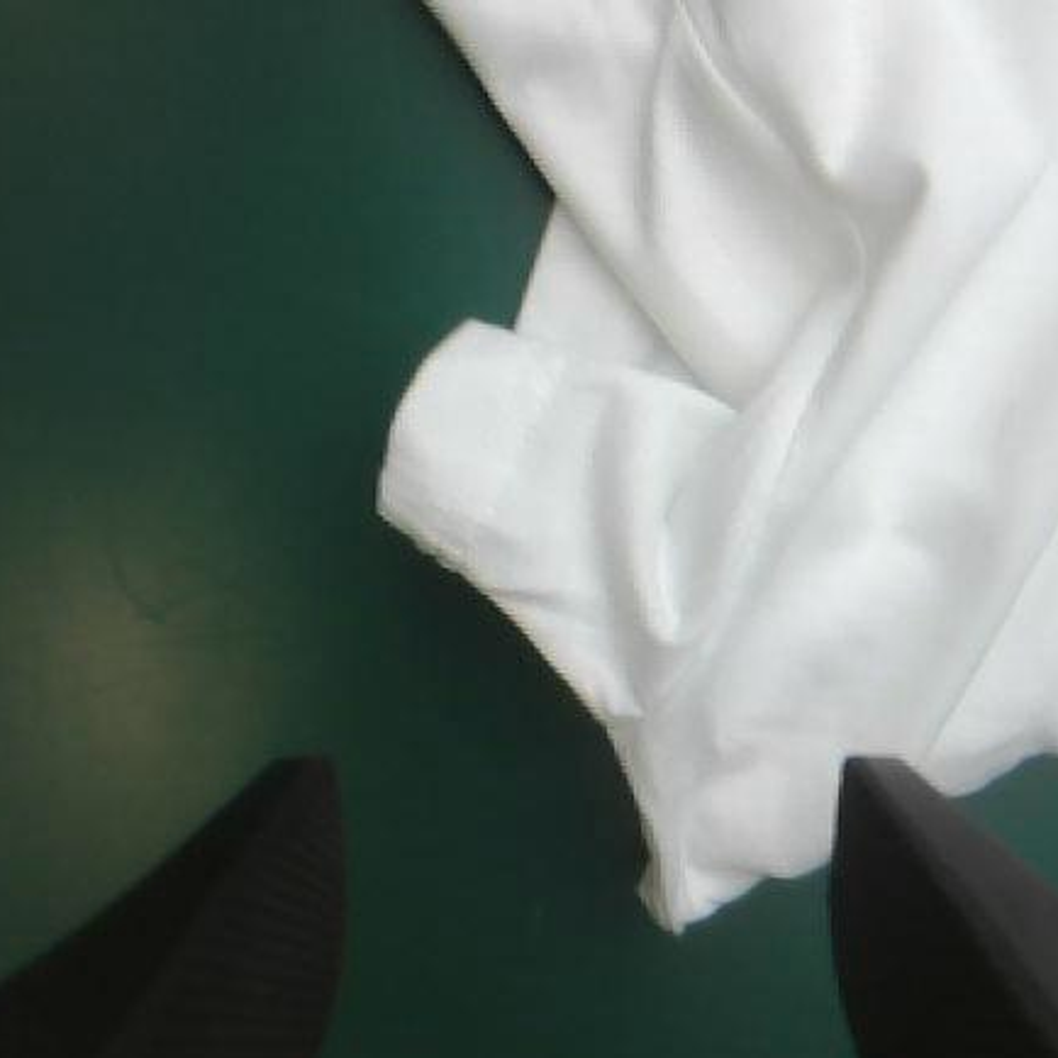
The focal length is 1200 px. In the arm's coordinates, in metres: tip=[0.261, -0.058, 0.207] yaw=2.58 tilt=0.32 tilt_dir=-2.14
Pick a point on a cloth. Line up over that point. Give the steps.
Cloth: pixel (922, 413)
Going straight down, the gripper lands at: (592, 663)
Gap right in the picture ~ 0.069 m
Gap up in the picture ~ 0.046 m
Picture right, in the arm's axes = (cos(yaw), sin(yaw)) = (cos(2.58), sin(2.58)) = (-0.846, 0.533)
Picture up, in the arm's axes = (-sin(yaw), cos(yaw)) = (-0.533, -0.846)
Move = gap right * picture right + gap up * picture up = 0.069 * (-0.846, 0.533) + 0.046 * (-0.533, -0.846) = (-0.083, -0.002) m
New position = tip + move = (0.261, -0.058) + (-0.083, -0.002) = (0.178, -0.060) m
Distance to move = sqrt((-0.083)**2 + (-0.002)**2) = 0.083 m
Already lined up (within 0.02 m)? 0.083 >= 0.02, so no
